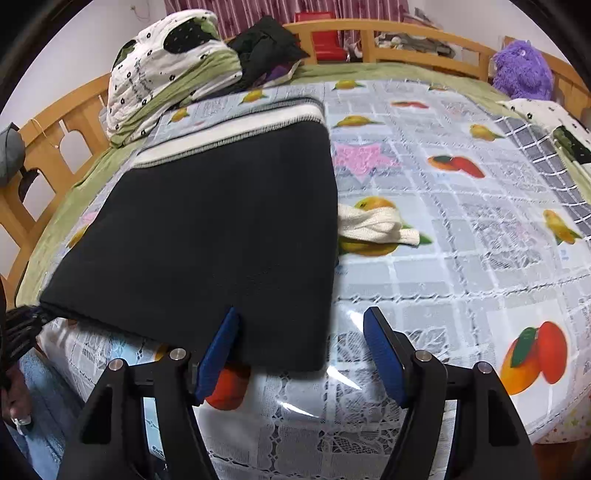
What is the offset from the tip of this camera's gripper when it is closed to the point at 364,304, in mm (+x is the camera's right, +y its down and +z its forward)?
(41, -2, 14)

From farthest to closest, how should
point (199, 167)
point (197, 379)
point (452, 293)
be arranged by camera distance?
point (199, 167)
point (452, 293)
point (197, 379)

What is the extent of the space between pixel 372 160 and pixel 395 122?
0.478ft

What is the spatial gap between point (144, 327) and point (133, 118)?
2.853 ft

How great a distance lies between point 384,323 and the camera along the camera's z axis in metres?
0.096

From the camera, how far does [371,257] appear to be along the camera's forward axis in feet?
0.539

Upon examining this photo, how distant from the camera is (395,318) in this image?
13.3 centimetres

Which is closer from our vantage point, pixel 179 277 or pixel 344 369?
pixel 344 369

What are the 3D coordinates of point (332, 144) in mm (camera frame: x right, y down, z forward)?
(45, -146, 286)

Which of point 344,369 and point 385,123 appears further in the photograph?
point 385,123

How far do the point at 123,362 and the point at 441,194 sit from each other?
268 millimetres

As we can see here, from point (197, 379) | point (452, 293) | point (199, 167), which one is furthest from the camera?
point (199, 167)

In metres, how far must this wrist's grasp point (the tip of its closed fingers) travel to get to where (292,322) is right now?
0.015

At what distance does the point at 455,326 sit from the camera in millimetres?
119

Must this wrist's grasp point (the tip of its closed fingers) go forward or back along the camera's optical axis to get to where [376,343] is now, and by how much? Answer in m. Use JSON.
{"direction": "back", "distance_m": 0.038}

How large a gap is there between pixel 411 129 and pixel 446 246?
241mm

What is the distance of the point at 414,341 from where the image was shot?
0.121 meters

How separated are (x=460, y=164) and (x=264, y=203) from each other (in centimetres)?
25.4

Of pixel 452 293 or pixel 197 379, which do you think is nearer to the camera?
pixel 197 379

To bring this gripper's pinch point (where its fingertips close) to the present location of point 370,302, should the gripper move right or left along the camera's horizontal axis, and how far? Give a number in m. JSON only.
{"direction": "right", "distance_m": 0.045}

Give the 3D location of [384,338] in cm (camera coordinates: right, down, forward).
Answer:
(3.5, 3.6, 8.6)

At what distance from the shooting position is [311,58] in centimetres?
74.8

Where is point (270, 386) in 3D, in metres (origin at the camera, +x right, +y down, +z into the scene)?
(-0.018, 0.081, 0.119)

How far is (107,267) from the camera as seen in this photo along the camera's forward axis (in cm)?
15.3

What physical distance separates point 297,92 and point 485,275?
1.820 ft

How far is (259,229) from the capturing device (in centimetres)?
14.4

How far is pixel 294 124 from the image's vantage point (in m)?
0.185
